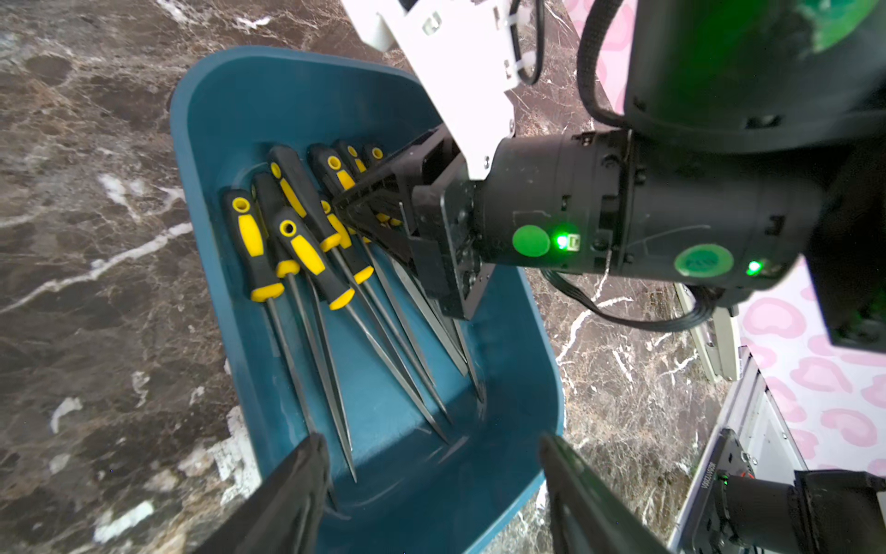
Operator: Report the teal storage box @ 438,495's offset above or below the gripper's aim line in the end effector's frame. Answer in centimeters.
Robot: Down: 10 centimeters
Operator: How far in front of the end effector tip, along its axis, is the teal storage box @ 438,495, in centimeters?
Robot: Approx. 4 centimeters
